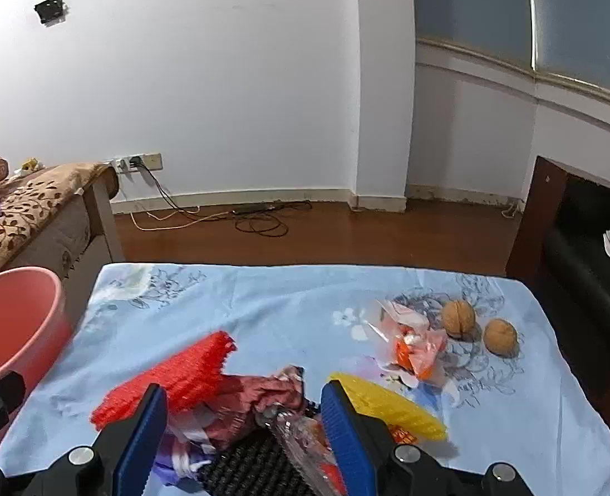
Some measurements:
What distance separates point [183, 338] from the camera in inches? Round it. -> 11 inches.
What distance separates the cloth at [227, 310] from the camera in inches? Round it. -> 13 inches.
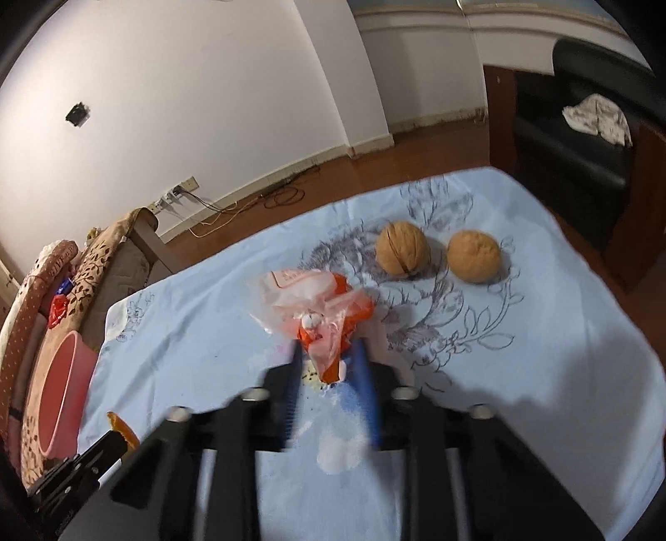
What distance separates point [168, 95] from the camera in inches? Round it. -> 37 inches.
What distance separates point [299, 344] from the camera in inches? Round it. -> 5 inches.
